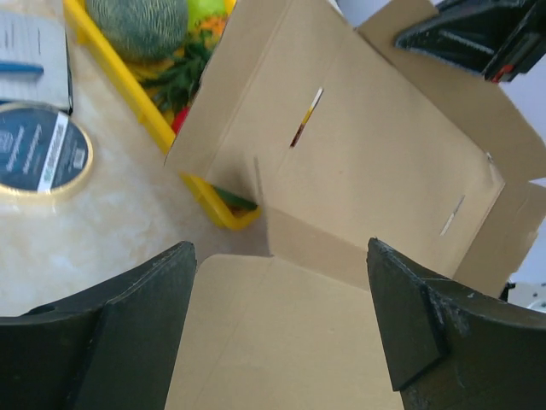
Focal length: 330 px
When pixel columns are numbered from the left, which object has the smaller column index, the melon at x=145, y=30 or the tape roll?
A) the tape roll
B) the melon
A

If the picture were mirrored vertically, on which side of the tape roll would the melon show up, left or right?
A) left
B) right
B

